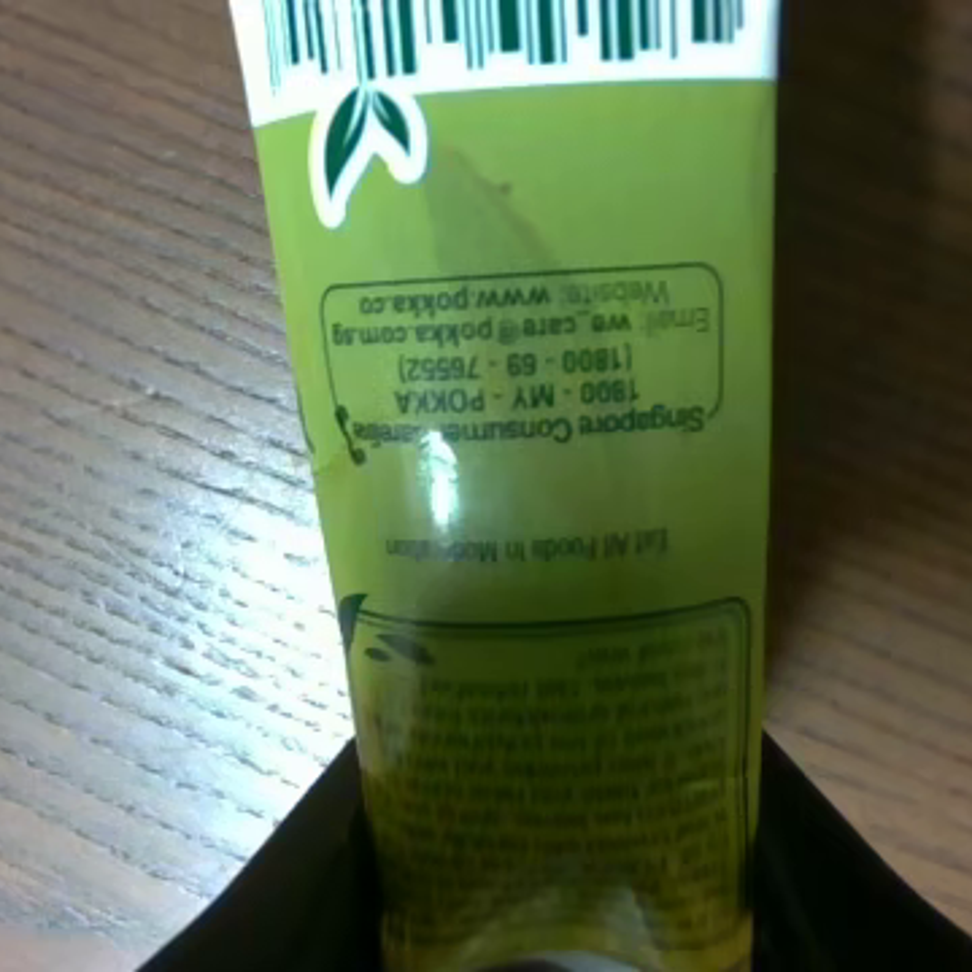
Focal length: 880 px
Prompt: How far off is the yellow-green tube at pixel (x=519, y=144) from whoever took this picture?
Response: I'd say 5.7 centimeters.

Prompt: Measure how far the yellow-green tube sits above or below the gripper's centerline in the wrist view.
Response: Target offset 6.7 centimeters up.

